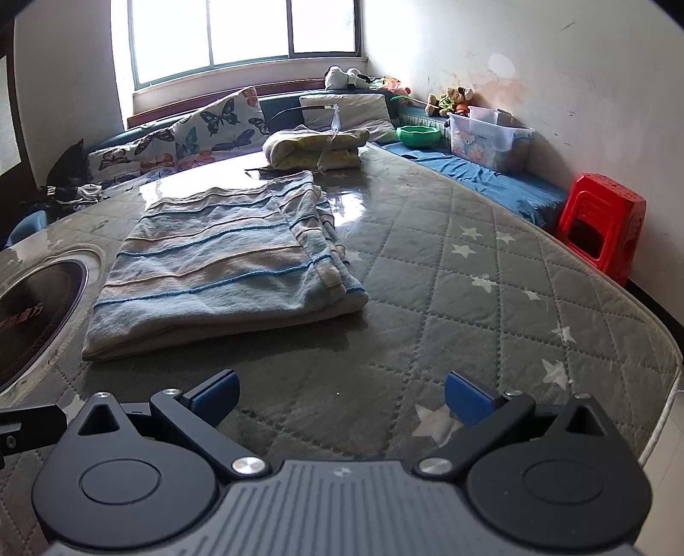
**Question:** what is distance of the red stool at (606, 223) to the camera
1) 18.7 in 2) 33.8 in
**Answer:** 2

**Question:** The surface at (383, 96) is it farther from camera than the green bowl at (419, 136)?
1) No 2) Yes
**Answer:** 2

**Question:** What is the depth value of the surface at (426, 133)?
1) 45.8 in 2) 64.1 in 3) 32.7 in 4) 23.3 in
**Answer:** 2

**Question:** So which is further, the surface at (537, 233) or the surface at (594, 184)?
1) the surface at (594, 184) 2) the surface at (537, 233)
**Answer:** 1

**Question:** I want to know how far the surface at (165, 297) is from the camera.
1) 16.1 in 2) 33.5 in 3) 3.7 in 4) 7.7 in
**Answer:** 4

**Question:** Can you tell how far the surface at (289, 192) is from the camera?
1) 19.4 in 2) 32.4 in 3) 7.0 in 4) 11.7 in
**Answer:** 4

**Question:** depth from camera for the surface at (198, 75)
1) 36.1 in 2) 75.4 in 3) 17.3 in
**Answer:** 2

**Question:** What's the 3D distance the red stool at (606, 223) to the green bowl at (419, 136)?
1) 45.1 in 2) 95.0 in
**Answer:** 1

